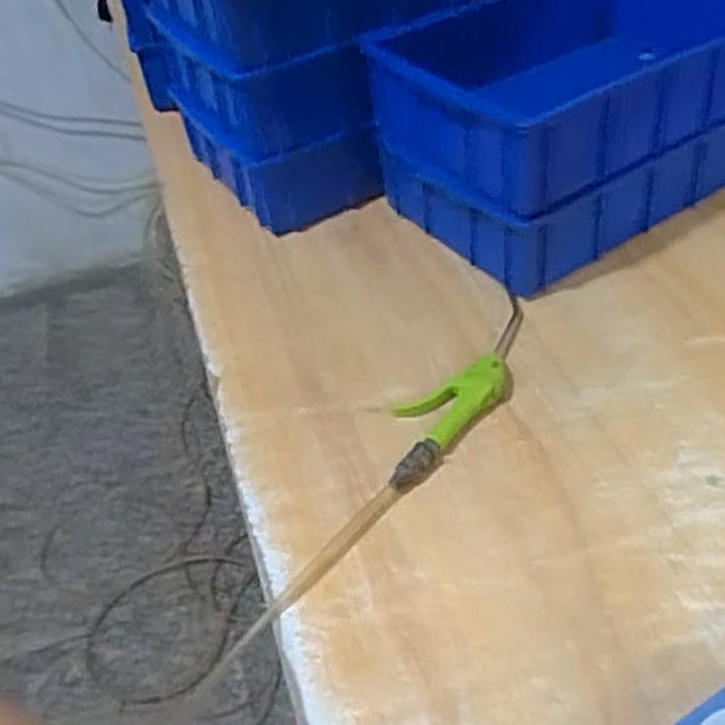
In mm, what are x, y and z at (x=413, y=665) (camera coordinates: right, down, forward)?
(37, 218, 591)

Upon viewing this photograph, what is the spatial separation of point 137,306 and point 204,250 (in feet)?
3.958

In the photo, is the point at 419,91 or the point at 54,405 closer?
the point at 419,91

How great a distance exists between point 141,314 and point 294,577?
5.249 ft

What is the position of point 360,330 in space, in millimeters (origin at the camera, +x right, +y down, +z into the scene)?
(-1, -33, 867)

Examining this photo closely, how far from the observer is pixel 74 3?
1.966m

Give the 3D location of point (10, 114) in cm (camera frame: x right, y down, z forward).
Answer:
(-89.4, -63.3, 228.8)

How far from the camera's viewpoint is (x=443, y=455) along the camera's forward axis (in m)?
0.719

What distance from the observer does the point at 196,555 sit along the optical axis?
5.194 ft

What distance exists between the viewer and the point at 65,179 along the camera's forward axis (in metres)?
2.317

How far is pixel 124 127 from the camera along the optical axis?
2.156 metres

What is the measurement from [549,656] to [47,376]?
1735 millimetres

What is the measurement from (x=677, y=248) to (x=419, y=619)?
0.545 meters

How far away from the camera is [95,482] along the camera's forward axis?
1807mm

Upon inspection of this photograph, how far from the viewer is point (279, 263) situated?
0.993m

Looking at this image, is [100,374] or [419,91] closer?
[419,91]

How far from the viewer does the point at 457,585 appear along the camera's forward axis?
2.077ft

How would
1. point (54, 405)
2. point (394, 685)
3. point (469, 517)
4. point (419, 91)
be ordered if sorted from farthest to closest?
1. point (54, 405)
2. point (419, 91)
3. point (469, 517)
4. point (394, 685)

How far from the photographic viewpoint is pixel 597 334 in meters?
0.820

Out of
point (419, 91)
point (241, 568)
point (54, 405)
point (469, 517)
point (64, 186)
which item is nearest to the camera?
point (469, 517)

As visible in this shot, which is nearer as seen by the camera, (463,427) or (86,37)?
(463,427)

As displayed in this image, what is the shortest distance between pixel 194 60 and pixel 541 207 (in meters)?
0.449

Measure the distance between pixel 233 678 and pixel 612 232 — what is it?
940 mm
